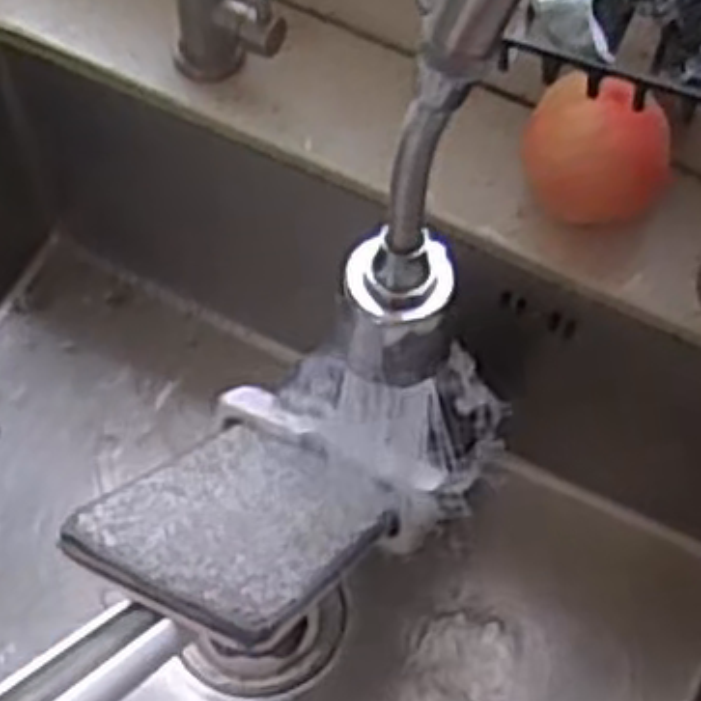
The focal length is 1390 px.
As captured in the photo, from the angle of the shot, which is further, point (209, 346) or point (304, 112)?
point (209, 346)

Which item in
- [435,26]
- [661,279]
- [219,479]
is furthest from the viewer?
[661,279]

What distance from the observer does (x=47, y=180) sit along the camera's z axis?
95.7cm

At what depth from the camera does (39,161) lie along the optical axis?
941 mm

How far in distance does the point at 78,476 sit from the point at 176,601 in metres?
0.367

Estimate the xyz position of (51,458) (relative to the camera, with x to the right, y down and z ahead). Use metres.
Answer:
(-0.194, 0.071, 0.906)

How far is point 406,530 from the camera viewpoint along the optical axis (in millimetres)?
688

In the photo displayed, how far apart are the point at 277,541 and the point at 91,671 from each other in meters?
0.121

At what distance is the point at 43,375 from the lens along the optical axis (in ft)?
3.074

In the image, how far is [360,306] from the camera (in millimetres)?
543

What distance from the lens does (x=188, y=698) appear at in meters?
0.825

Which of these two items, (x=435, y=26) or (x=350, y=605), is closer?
(x=435, y=26)

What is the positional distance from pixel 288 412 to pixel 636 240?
0.685 feet

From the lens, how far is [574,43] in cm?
57.2

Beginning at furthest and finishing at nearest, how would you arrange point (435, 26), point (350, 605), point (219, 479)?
1. point (350, 605)
2. point (219, 479)
3. point (435, 26)

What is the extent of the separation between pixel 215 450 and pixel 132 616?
14.2cm

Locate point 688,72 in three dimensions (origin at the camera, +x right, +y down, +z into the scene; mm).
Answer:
(137, -113, 569)

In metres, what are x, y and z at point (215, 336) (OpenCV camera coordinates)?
(-0.092, -0.009, 0.952)

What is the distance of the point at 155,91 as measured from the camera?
2.591ft

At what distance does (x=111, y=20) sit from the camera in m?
0.826

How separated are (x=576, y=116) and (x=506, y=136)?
0.109 meters

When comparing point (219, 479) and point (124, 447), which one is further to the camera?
point (124, 447)

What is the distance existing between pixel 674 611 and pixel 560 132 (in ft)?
1.078
